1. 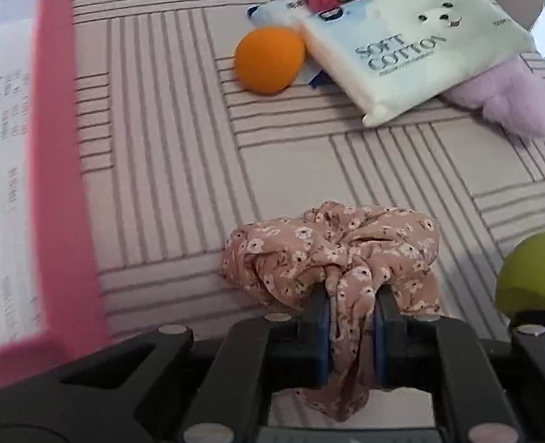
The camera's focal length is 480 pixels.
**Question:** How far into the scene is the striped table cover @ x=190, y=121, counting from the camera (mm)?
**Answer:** 277 millimetres

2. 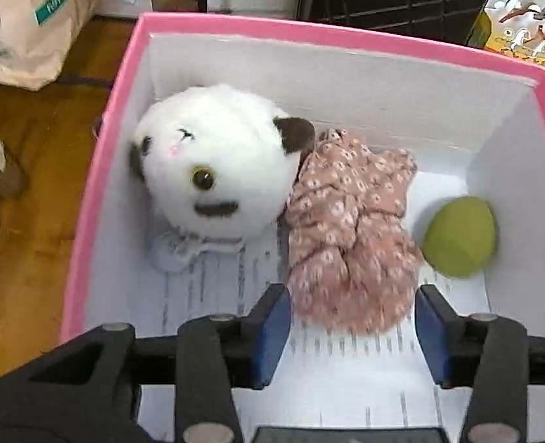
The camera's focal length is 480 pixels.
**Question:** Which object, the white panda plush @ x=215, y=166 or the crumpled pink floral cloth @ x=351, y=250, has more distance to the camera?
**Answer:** the crumpled pink floral cloth

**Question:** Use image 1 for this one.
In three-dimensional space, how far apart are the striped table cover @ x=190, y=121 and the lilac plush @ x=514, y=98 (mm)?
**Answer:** 204 millimetres

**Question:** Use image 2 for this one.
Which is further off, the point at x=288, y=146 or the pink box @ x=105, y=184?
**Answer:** the point at x=288, y=146

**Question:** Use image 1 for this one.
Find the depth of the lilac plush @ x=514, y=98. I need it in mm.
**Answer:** 276 millimetres

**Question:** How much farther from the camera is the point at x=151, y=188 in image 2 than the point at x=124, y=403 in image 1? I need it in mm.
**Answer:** 141 millimetres

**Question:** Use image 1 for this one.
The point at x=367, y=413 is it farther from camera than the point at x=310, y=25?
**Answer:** no

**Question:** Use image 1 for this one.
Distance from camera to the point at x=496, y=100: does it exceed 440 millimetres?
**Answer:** no

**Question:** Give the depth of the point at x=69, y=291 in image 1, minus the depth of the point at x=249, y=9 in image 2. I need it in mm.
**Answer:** -946 millimetres

